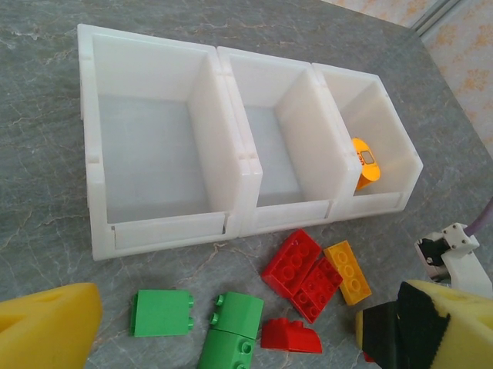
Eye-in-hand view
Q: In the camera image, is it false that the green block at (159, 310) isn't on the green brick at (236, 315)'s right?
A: No
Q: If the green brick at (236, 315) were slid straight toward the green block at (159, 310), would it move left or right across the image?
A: Left
